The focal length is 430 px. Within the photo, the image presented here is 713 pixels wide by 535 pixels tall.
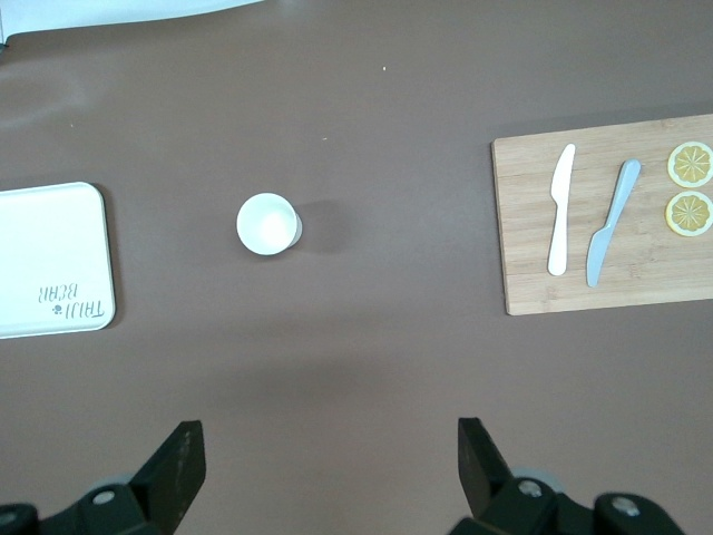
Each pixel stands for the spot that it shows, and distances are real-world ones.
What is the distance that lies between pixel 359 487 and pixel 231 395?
22.9cm

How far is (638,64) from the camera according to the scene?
0.57 metres

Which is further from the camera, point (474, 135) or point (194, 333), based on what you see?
point (194, 333)

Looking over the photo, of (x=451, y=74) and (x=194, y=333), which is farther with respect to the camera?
(x=194, y=333)

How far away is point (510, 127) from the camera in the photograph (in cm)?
58.5

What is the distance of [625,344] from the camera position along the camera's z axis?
1.905 ft

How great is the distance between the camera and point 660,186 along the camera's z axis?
560mm

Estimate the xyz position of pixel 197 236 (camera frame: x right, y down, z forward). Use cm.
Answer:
(-23.5, -4.7, 62.7)

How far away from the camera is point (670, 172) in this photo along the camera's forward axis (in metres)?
0.56

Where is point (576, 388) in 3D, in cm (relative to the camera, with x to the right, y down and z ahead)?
(29.8, 16.4, 58.8)

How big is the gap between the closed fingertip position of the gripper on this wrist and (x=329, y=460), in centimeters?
50.8

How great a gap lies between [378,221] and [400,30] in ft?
0.87

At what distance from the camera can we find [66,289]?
2.113 ft

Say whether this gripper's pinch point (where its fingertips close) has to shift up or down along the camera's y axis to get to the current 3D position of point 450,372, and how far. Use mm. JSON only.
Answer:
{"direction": "down", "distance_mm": 85}

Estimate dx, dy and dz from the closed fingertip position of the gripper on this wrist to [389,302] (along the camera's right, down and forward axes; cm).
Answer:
(5.3, -1.3, 44.3)

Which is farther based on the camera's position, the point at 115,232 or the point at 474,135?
the point at 115,232

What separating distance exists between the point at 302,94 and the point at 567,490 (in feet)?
2.19

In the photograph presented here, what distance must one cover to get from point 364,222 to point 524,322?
0.853 feet

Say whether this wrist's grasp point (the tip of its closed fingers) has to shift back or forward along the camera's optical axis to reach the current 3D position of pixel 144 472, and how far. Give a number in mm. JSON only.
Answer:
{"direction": "back", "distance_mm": 48}

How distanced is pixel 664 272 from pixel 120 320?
2.520ft

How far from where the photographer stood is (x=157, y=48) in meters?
0.62

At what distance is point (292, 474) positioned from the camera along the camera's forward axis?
62.6 centimetres

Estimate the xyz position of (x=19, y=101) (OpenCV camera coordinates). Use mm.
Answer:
(-511, -252, 643)

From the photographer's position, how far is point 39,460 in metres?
0.66

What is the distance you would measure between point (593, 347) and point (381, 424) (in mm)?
311
